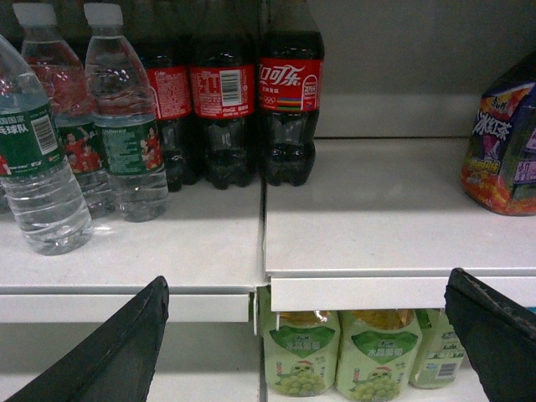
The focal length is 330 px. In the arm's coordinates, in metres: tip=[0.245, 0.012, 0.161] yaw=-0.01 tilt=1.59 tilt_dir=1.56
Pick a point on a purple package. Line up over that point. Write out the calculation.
Purple package: pixel (502, 142)
Going straight down, the gripper lands: below the picture
Error right in the picture ~ 0.237 m
Error up in the picture ~ 0.276 m
Picture right, in the arm's axes = (cos(yaw), sin(yaw)) = (cos(-0.01), sin(-0.01)) = (1.000, -0.010)
Picture up, in the arm's axes = (-sin(yaw), cos(yaw)) = (0.010, 1.000)
Move = error right * picture right + error up * picture up = 0.237 * (1.000, -0.010) + 0.276 * (0.010, 1.000) = (0.240, 0.274) m
New position = tip + move = (0.245, 0.012) + (0.240, 0.274) = (0.485, 0.286) m
Distance to move = sqrt(0.240**2 + 0.274**2) = 0.364 m
Lined up to begin with (within 0.02 m)? 0.364 >= 0.02, so no
